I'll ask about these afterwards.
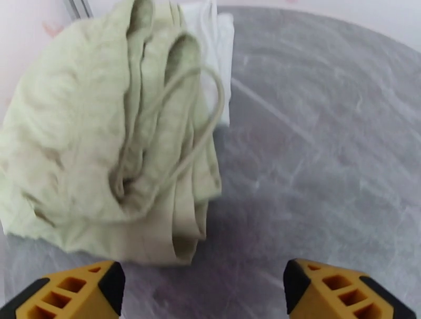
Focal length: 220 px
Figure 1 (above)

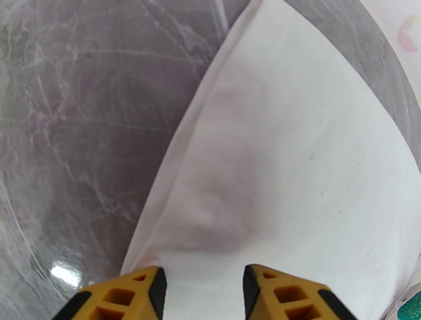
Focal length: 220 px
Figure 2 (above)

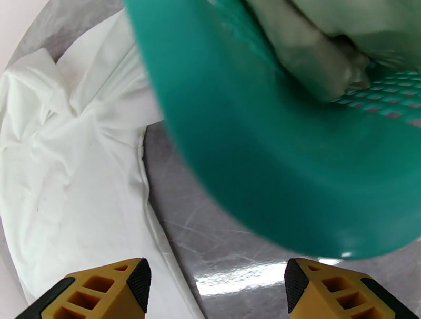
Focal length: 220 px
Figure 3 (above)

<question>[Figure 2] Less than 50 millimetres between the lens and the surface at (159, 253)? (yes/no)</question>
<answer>no</answer>
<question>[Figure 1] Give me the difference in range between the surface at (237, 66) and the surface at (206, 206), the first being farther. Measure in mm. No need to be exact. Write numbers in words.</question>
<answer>seventy-two millimetres</answer>
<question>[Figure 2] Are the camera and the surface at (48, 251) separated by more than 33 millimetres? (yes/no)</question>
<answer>yes</answer>
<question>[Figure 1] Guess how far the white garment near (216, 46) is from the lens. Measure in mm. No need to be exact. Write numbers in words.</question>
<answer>two hundred forty millimetres</answer>
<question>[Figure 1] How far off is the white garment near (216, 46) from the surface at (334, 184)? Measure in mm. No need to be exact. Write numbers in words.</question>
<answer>two hundred one millimetres</answer>
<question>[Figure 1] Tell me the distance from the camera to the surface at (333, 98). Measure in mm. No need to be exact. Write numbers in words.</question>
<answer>one hundred ninety-eight millimetres</answer>
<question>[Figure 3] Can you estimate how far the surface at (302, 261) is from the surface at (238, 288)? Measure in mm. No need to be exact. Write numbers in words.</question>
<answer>eighty-six millimetres</answer>
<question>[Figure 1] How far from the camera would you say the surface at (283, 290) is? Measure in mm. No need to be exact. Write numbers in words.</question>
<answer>one hundred twenty-five millimetres</answer>
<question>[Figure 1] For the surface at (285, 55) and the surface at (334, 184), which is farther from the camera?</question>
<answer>the surface at (285, 55)</answer>
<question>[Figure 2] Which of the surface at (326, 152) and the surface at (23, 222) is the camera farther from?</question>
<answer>the surface at (326, 152)</answer>
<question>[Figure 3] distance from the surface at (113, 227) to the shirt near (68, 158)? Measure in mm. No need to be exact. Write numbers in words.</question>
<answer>eighty-three millimetres</answer>
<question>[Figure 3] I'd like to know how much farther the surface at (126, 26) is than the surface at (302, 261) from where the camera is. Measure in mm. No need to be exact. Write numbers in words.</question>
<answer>sixty-eight millimetres</answer>
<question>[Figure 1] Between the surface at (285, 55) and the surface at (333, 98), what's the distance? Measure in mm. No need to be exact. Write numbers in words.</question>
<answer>eighty-five millimetres</answer>
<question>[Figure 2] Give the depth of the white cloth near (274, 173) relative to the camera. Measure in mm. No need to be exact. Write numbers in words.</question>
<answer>one hundred seven millimetres</answer>
